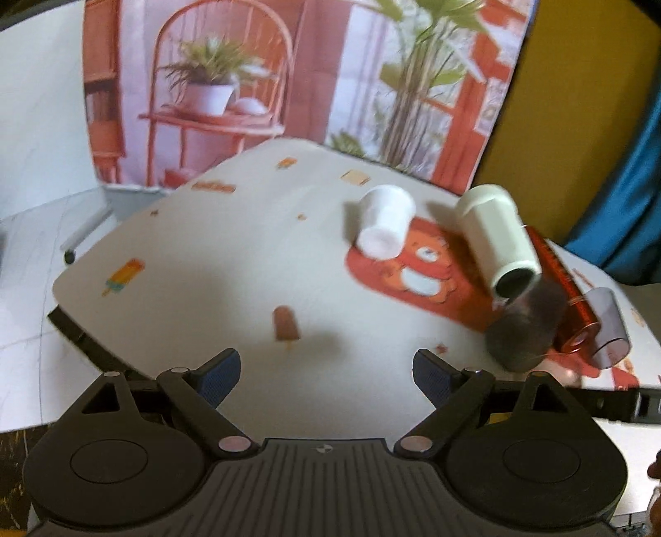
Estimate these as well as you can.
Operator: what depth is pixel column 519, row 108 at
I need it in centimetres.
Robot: The camera is 51 cm from pixel column 519, row 108.
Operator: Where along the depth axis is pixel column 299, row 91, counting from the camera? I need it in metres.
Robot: Estimated at 0.64 m.
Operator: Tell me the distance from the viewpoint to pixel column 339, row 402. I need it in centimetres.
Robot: The depth is 21 cm.
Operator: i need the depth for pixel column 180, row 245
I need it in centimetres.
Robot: Roughly 29 cm.
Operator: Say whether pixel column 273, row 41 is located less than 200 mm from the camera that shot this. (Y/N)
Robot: N
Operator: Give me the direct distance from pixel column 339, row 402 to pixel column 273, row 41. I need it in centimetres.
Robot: Looks like 74 cm.
